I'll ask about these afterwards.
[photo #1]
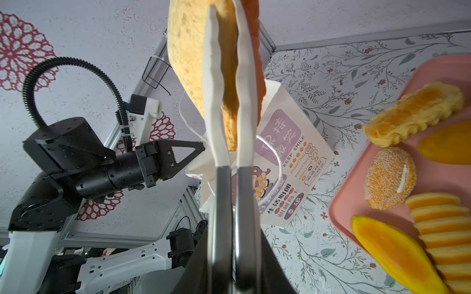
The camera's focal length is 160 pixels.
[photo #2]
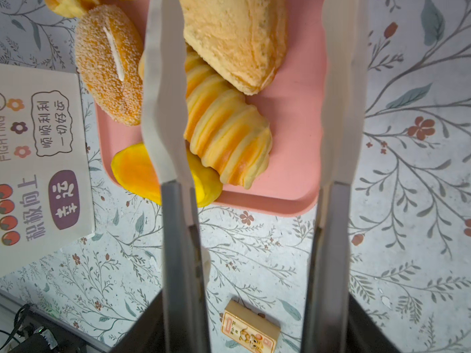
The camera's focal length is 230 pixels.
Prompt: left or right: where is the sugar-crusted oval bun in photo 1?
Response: right

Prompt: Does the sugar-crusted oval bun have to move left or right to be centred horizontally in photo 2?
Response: right

